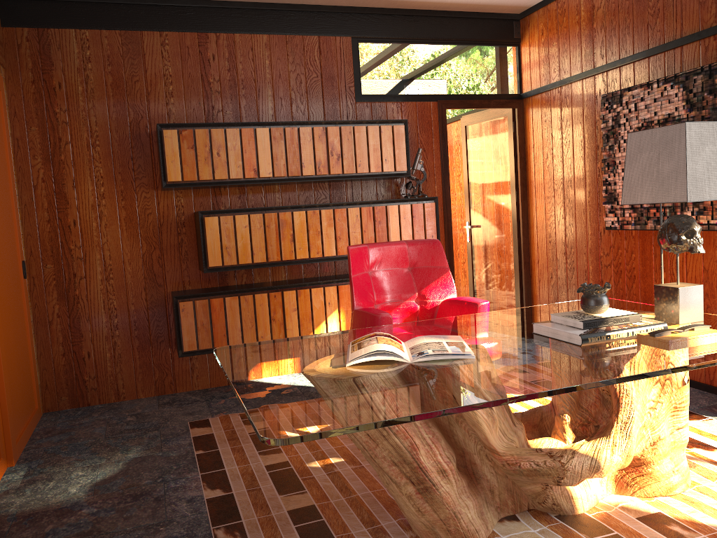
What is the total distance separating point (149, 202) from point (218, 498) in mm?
2185

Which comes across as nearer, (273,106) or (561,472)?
(561,472)

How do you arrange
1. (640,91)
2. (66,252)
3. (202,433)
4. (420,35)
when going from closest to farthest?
(202,433)
(640,91)
(66,252)
(420,35)

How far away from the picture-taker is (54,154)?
3.86 metres

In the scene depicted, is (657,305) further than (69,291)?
No

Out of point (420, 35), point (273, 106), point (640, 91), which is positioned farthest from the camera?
point (420, 35)

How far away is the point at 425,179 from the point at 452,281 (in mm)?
1271

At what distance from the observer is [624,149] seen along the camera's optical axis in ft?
12.6

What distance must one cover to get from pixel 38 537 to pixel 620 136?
370 cm

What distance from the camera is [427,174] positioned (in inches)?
184

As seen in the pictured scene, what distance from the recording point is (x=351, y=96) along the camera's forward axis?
4.45 m

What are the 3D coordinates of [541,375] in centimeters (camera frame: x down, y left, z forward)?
(30, -52, 177)

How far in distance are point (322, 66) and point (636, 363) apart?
3.24 m

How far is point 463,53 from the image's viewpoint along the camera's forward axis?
187 inches

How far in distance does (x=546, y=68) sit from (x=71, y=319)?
12.3 feet

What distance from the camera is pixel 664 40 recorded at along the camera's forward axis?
11.7 ft

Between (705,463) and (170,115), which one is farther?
(170,115)

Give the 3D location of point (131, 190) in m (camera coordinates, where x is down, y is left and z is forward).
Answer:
(-0.51, 1.46, 4.02)

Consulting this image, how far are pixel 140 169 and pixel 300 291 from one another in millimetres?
1306

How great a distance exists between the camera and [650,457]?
228 centimetres

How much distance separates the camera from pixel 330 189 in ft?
14.6

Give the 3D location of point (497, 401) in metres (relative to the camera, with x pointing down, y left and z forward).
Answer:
(0.34, -0.35, 1.58)

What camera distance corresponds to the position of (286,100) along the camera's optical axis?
4301 mm
